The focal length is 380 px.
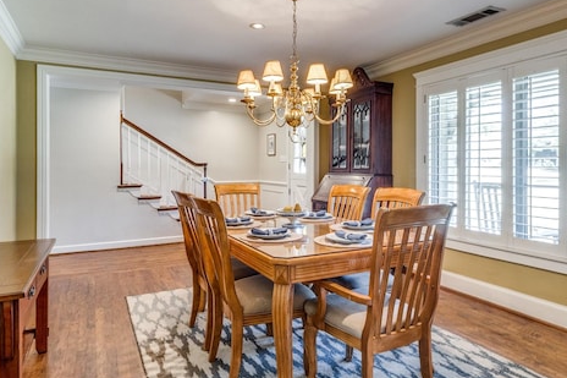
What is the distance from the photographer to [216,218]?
1836 mm

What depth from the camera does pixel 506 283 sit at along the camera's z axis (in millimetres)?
3390

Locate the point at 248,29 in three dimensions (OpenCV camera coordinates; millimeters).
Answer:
(-315, -1431, 3400)

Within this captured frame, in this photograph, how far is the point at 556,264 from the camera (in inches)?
119

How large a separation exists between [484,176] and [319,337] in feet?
6.95

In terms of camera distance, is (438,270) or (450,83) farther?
(450,83)

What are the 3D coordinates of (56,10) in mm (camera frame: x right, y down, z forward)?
(-1822, -1434, 2993)

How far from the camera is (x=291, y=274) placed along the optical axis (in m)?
1.77

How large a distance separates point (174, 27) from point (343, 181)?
259cm

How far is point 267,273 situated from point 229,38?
261 cm

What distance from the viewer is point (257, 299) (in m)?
2.07

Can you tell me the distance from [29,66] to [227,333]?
3484 mm

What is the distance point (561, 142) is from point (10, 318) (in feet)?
11.9

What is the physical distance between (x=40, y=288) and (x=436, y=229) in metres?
2.27

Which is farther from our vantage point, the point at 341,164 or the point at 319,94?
the point at 341,164

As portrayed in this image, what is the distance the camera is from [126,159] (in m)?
6.05

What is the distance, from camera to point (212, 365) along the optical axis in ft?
7.65

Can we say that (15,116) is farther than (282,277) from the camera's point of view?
Yes

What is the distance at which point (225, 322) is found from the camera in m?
3.03

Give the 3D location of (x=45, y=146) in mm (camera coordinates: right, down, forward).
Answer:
(-2579, -465, 4057)

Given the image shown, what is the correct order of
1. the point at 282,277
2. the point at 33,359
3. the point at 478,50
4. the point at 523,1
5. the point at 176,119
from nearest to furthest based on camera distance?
the point at 282,277 < the point at 33,359 < the point at 523,1 < the point at 478,50 < the point at 176,119

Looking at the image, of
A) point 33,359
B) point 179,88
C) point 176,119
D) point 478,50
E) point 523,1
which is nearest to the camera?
point 33,359

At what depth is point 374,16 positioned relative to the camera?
314 centimetres
